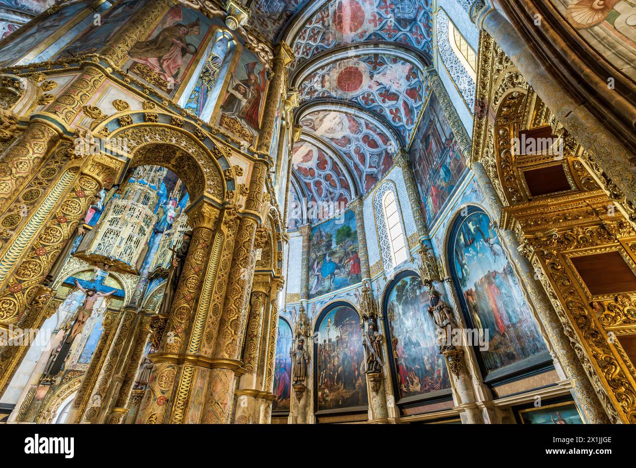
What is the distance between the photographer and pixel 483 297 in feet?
27.9

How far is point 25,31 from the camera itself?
21.6ft

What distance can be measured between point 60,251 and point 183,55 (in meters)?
5.62

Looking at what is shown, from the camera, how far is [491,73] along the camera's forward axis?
5.67 meters

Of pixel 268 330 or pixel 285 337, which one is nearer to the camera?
pixel 268 330

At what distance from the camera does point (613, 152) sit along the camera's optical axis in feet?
8.85

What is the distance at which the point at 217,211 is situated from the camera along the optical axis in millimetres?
5457

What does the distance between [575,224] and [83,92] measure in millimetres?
9113

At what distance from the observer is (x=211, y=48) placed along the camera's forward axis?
7848 mm

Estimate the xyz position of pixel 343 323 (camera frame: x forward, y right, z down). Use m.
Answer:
(13.69, 1.21, 4.32)

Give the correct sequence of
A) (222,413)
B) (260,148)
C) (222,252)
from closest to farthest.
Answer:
(222,413)
(222,252)
(260,148)

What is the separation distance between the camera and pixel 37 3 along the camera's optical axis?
35.0 ft

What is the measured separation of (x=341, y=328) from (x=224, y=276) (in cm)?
986

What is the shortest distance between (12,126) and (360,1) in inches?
525

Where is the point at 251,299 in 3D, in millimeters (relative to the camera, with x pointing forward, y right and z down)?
(6844, -1601, 1572)

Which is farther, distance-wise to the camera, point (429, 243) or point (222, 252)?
point (429, 243)

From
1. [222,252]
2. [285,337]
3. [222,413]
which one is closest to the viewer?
[222,413]

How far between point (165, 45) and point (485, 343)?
37.7ft

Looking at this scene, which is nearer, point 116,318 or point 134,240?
point 116,318

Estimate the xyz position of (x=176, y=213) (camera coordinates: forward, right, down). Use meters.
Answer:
(13.34, -6.60, -0.96)

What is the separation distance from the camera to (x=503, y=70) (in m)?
5.32

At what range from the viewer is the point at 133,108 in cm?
519

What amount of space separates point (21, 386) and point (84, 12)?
11.8 metres
